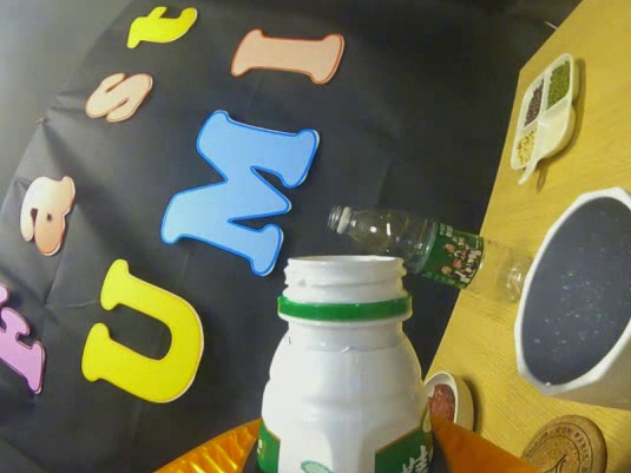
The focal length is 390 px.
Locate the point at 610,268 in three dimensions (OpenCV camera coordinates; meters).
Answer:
(0.094, 0.010, 0.098)

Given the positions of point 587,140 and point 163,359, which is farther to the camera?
point 163,359

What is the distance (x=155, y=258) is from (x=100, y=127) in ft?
1.716

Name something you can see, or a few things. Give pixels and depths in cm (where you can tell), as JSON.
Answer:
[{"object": "small round dish", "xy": [449, 401], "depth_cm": 31.6}, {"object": "small divided dish", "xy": [546, 115], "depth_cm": 41.2}, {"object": "round cork coaster", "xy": [566, 449], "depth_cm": 14.9}, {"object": "clear plastic water bottle", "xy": [428, 249]}, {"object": "white juice bottle", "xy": [340, 416], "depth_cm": 8.6}]

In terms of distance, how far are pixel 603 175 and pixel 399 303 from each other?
27.8 cm

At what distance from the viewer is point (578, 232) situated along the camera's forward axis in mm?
125

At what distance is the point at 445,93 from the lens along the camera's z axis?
0.831 m

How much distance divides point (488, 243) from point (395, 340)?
29.9cm

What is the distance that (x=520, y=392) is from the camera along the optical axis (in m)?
0.253

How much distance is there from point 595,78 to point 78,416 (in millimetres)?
1271

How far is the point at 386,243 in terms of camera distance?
37.1 cm

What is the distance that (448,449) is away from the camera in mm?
97

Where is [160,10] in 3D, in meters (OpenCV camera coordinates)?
(-0.562, -0.923, 1.058)

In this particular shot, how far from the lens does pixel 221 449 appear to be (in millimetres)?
103

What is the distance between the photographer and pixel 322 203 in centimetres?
82.9

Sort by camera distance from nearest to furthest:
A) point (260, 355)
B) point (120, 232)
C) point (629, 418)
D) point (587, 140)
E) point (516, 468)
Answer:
point (516, 468) → point (629, 418) → point (587, 140) → point (260, 355) → point (120, 232)

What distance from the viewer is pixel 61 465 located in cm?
71.1

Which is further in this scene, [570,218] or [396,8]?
[396,8]
